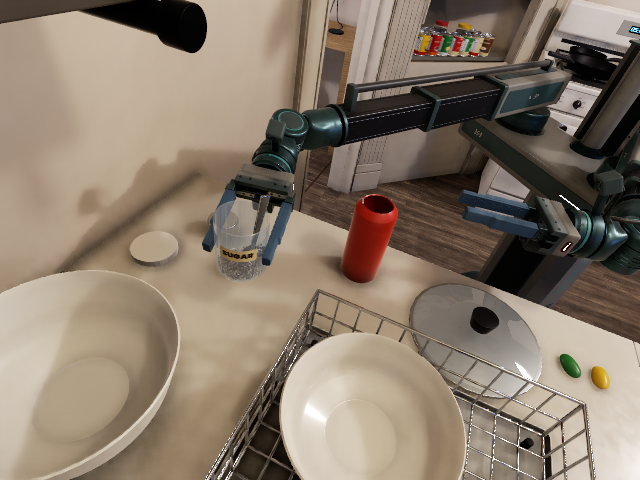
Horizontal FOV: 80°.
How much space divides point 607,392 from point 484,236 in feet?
6.187

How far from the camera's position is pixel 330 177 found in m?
2.459

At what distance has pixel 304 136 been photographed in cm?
62.4

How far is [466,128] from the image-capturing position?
118.9cm

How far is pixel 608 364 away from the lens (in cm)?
61.4

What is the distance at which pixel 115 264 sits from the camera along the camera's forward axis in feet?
2.038

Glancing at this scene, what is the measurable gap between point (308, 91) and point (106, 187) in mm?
775

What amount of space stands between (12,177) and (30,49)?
15.4cm

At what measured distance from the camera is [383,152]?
2390 millimetres

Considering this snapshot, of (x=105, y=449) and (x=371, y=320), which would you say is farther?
(x=371, y=320)

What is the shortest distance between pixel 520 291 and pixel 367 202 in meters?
1.027

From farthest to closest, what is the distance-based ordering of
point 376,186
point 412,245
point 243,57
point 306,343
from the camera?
1. point 376,186
2. point 412,245
3. point 243,57
4. point 306,343

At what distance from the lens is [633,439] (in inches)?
20.68

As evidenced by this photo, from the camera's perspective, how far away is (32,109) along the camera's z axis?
1.529 feet

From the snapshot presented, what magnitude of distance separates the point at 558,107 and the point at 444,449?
2.018m

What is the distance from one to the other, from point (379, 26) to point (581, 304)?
1771 millimetres

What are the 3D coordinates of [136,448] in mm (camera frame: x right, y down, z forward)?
(-208, 236, 432)

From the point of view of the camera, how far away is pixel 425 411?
0.460 meters

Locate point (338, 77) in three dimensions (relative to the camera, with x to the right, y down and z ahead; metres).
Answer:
(0.145, -1.272, 2.987)

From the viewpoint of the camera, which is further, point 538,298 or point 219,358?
point 538,298

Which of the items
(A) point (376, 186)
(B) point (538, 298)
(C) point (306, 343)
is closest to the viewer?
(C) point (306, 343)

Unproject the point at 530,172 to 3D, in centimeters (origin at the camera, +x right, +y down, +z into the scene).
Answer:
(55.6, -17.8, 100.8)

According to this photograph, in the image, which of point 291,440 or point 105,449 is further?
point 291,440
